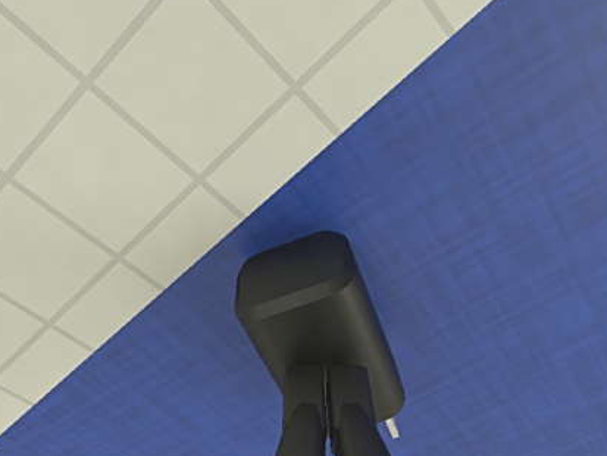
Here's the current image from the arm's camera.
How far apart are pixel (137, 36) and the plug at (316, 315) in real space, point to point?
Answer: 0.058 m
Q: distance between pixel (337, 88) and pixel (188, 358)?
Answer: 0.075 m
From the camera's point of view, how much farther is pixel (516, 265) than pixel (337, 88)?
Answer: 0.023 m
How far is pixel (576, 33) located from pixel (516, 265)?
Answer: 0.050 m
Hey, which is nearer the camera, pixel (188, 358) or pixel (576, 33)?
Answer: Pixel (576, 33)
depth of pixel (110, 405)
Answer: 0.131 m
